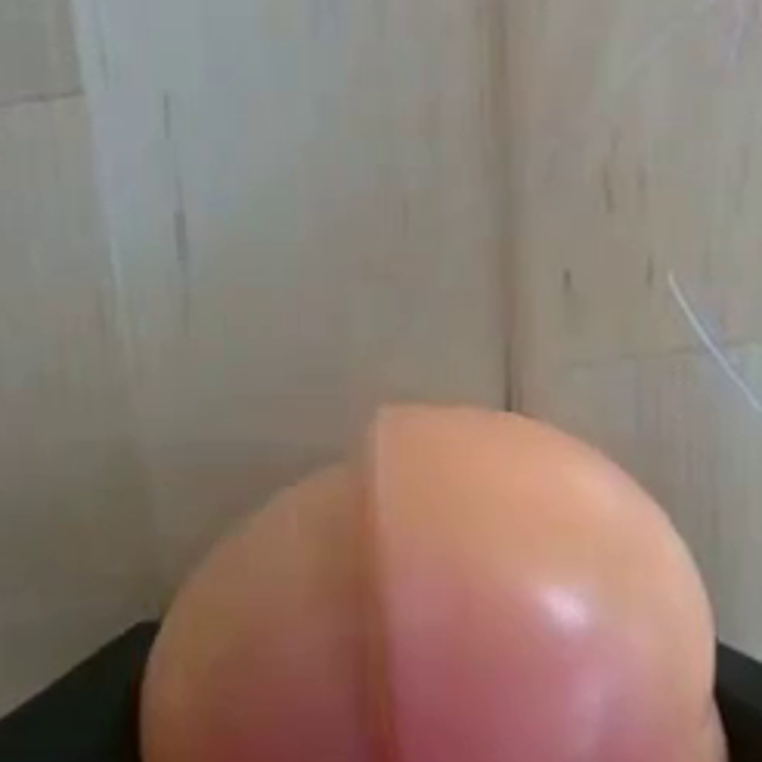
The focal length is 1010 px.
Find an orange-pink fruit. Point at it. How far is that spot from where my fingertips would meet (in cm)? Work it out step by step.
Where the fingertips would meet: pixel (443, 670), depth ≈ 10.9 cm
Orange-pink fruit: pixel (432, 741), depth ≈ 7.4 cm
Forward = object depth - fingertip depth = 7.4 - 10.9 = -3.5 cm
Right of the fingertips ≈ -0.4 cm
Down from the fingertips ≈ -0.1 cm
Distance = sqrt(forward^2 + right^2 + down^2) = sqrt((-3.5)^2 + (-0.4)^2 + (-0.1)^2) = 3.5 cm
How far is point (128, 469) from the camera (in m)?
0.107
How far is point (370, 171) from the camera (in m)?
0.104
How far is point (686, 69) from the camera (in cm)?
10.5
